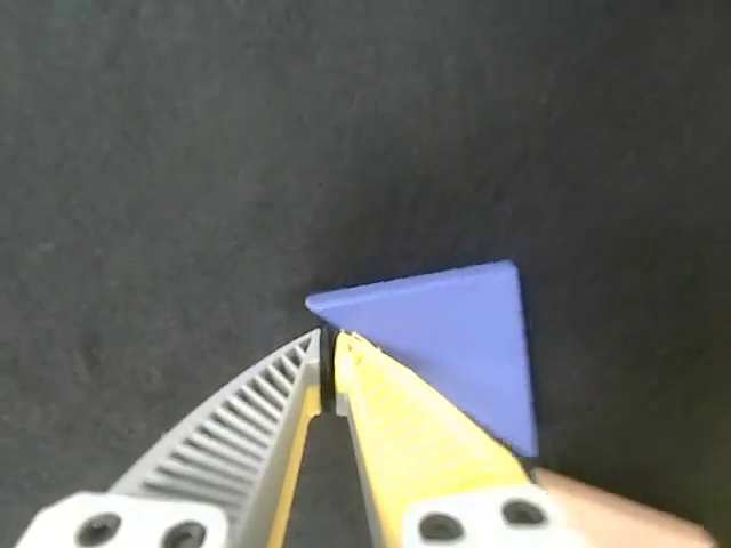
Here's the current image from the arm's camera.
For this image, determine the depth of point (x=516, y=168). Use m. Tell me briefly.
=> Close to 0.110 m.
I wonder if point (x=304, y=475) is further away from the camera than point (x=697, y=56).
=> Yes
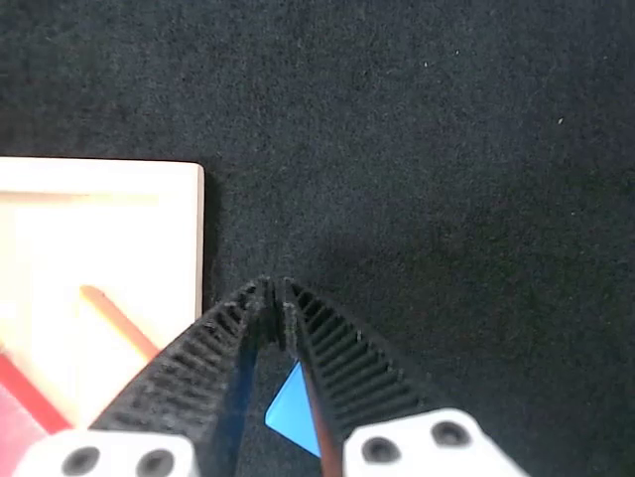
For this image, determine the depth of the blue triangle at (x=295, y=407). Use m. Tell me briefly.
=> Close to 0.138 m.
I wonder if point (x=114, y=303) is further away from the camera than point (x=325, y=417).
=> Yes
